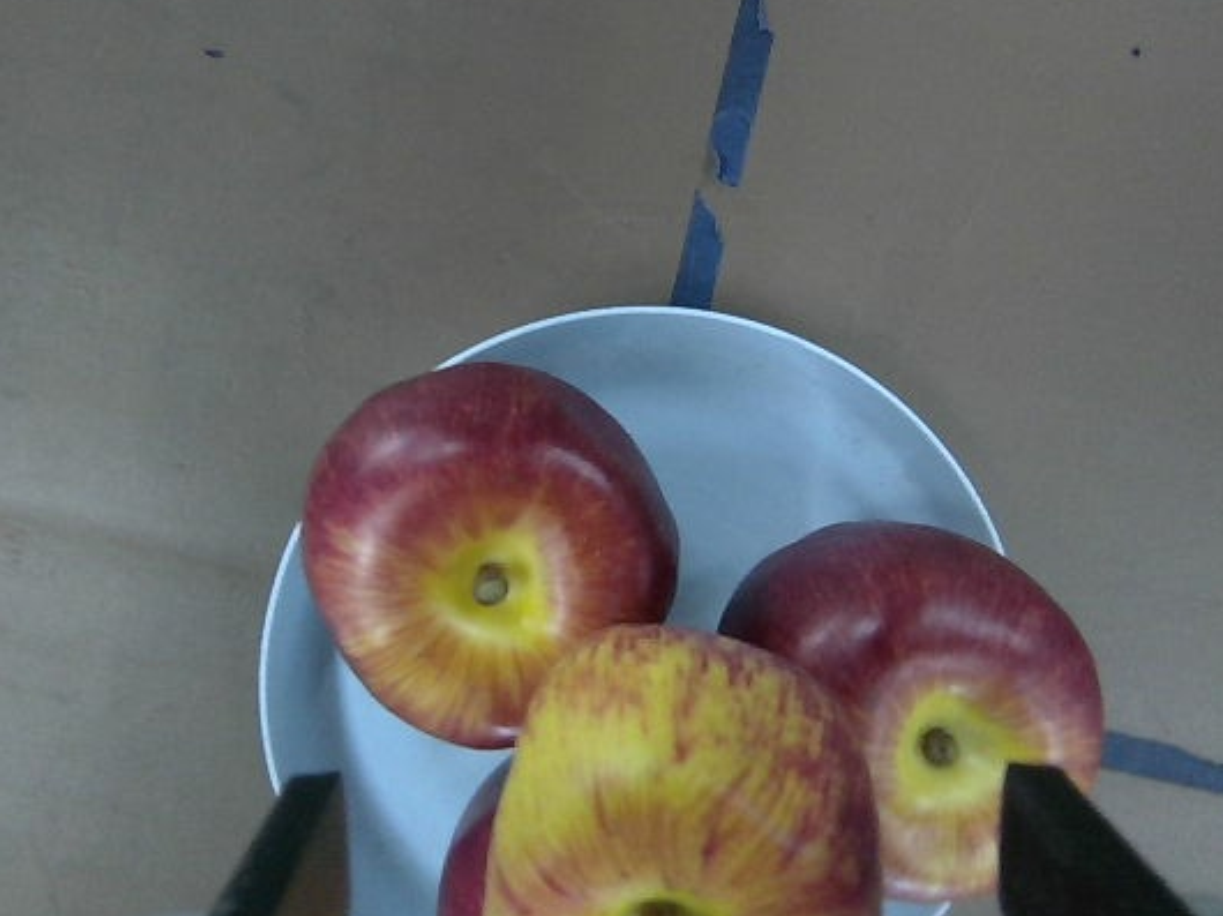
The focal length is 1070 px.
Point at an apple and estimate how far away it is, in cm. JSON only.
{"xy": [488, 522], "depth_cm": 19.9}
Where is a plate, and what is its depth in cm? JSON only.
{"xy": [771, 441], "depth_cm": 26.4}
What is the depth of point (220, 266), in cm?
26.5
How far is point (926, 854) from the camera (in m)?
0.203
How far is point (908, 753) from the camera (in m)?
0.205
